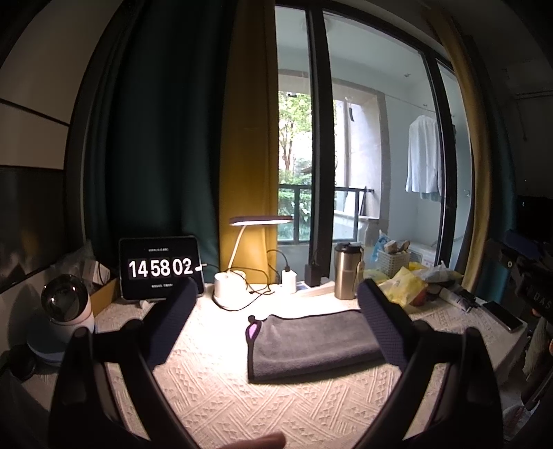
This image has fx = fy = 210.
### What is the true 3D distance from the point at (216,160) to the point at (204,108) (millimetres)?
162

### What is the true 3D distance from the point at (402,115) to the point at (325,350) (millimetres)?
2719

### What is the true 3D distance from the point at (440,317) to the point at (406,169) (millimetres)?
2342

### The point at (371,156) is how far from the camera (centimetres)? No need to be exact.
233

